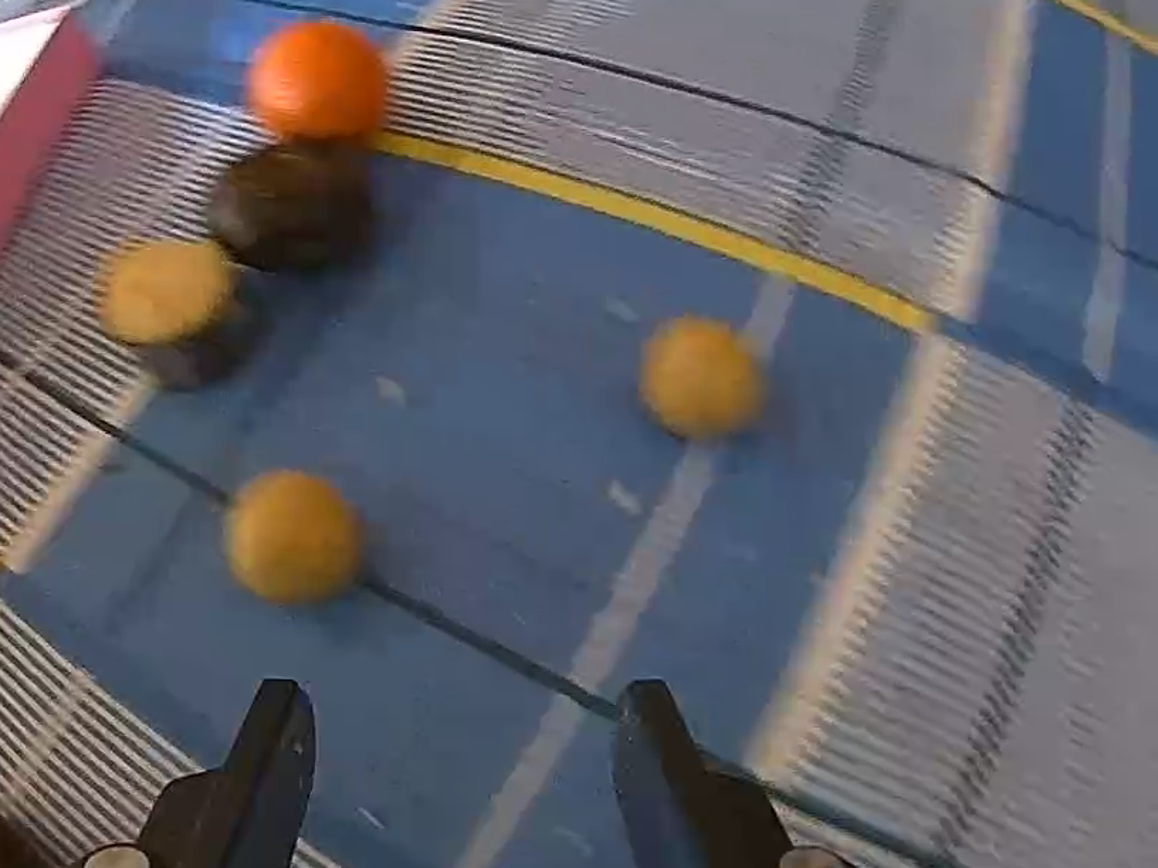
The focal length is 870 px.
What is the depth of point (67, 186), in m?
0.258
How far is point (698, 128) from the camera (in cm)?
21.4
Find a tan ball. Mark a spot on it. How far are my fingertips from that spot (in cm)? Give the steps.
Where the fingertips would meet: pixel (469, 708), depth ≈ 12.9 cm
Tan ball: pixel (696, 383), depth ≈ 16.8 cm
Ahead = object depth - fingertip depth = 16.8 - 12.9 = 3.9 cm
Right of the fingertips ≈ 4.5 cm
Down from the fingertips ≈ -5.3 cm
Total distance = √(ahead² + right² + down²) = √(3.9² + 4.5² + (-5.3)²) = 8.0 cm
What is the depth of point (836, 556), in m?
0.162
